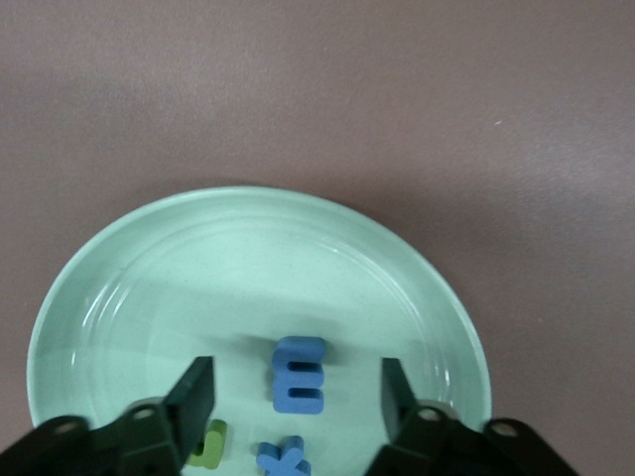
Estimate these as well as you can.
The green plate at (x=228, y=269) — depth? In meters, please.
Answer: About 0.175 meters from the camera.
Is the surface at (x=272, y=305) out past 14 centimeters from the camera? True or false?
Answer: True
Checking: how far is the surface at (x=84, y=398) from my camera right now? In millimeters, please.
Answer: Close to 184 millimeters.
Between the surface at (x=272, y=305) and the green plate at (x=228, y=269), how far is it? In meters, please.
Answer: I'd say 0.026 meters.
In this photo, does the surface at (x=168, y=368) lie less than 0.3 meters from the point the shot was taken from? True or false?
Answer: True
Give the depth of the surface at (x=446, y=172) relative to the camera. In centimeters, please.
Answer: Its depth is about 16.6 centimeters.
